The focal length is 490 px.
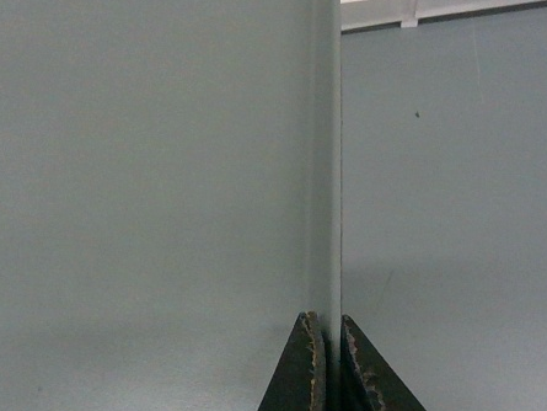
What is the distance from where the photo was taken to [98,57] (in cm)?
16.2

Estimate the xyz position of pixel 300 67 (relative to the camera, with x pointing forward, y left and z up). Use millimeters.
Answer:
(143, -8, 40)

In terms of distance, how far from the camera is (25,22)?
177mm

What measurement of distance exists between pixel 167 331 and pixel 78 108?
0.262ft

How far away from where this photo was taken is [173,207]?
128 mm

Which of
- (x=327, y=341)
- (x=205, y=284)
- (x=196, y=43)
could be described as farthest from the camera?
(x=196, y=43)

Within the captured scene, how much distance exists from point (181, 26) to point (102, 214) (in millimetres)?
70

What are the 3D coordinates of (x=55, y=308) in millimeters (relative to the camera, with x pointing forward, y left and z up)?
(120, 54, -25)

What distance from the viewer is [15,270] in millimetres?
128

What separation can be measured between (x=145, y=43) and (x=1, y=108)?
0.051 m

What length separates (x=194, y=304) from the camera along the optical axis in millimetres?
114

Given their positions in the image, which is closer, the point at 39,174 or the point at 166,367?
the point at 166,367

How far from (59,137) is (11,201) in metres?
0.023

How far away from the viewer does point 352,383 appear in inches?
3.10

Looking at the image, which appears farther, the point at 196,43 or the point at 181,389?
the point at 196,43

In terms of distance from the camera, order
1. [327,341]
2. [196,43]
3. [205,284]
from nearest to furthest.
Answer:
[327,341] < [205,284] < [196,43]

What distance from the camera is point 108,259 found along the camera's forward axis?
0.124 metres

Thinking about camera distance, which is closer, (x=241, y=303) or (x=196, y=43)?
(x=241, y=303)

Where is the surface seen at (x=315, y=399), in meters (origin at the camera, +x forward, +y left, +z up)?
(0.072, -0.006, -0.029)

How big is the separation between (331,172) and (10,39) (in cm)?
13.2

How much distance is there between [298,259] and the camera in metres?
0.114

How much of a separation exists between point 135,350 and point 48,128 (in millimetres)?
78

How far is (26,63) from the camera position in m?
0.166
